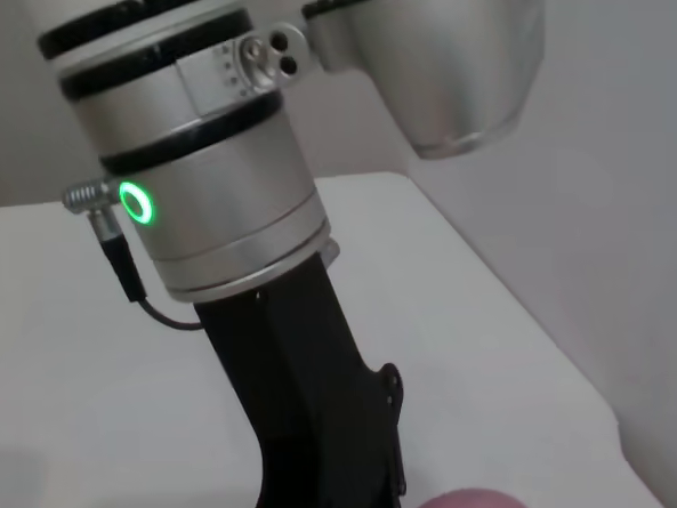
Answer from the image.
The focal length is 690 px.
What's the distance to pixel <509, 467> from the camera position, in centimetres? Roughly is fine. 51 centimetres.
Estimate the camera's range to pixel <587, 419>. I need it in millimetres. 552 millimetres.
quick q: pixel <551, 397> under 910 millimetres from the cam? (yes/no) Yes.
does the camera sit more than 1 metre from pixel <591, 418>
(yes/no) No.
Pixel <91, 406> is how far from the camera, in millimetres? 508 millimetres.
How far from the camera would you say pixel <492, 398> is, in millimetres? 557 millimetres.
